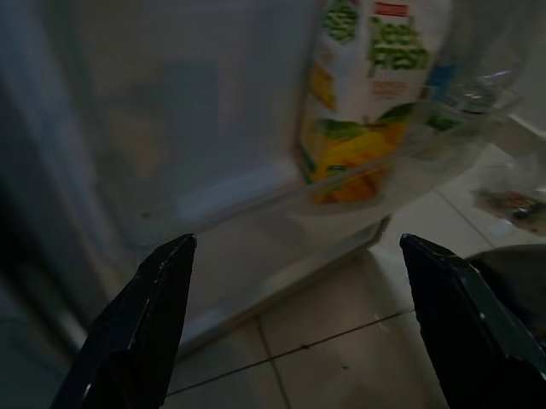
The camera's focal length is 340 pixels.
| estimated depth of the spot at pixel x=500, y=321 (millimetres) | 67 |
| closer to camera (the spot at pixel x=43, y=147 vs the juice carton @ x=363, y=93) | spot at pixel x=43, y=147 |
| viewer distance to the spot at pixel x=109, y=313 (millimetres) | 70 |
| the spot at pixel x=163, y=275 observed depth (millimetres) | 81 |
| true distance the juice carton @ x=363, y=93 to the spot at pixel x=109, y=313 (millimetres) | 228 |
